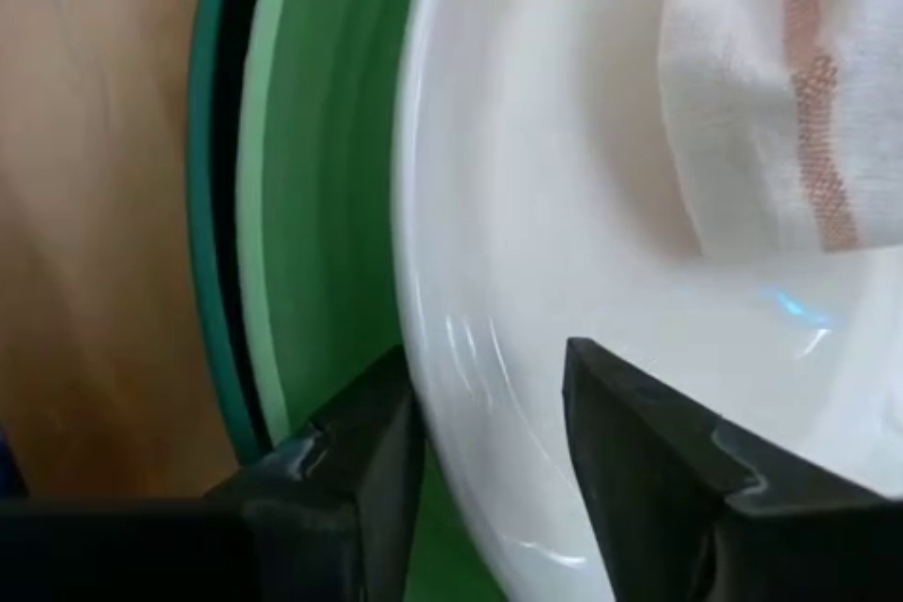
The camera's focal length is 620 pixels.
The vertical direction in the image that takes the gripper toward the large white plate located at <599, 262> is up.
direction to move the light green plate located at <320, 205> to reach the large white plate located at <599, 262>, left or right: right
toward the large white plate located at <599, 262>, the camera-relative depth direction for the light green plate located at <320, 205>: farther
